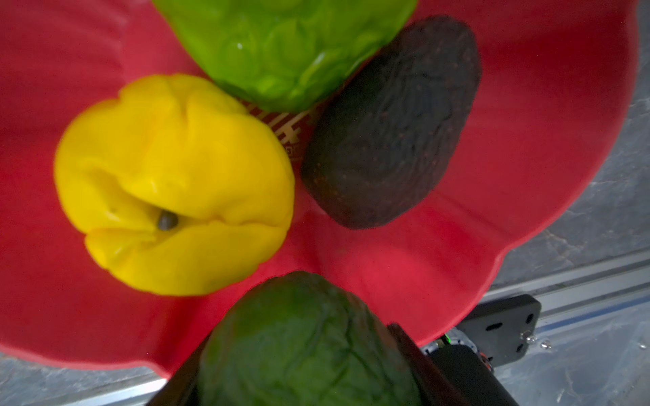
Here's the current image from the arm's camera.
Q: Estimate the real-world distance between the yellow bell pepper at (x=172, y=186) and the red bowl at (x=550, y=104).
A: 145mm.
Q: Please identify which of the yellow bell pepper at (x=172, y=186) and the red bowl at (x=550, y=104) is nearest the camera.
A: The yellow bell pepper.
